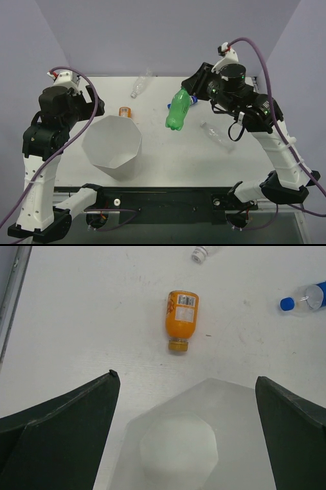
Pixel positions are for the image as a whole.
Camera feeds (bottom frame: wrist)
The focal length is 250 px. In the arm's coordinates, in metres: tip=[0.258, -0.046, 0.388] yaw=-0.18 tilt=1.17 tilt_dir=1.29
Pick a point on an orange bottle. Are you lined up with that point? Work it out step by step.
Orange bottle: pixel (181, 315)
Spot straight below the gripper: (150, 409)
Gap right in the picture ≈ 0.046 m
Gap up in the picture ≈ 0.177 m
Picture right, in the arm's axes = (cos(yaw), sin(yaw)) = (cos(-0.18), sin(-0.18)) = (0.984, -0.179)
Picture up, in the arm's axes = (-sin(yaw), cos(yaw)) = (0.179, 0.984)
Move = gap right × picture right + gap up × picture up = 0.046 × (0.984, -0.179) + 0.177 × (0.179, 0.984) = (0.077, 0.166) m
Goal = tip + move = (0.258, -0.046) + (0.077, 0.166) = (0.335, 0.120) m
Length of the move = √(0.077² + 0.166²) = 0.183 m
Lined up (within 0.02 m)? 0.183 ≥ 0.02, so no
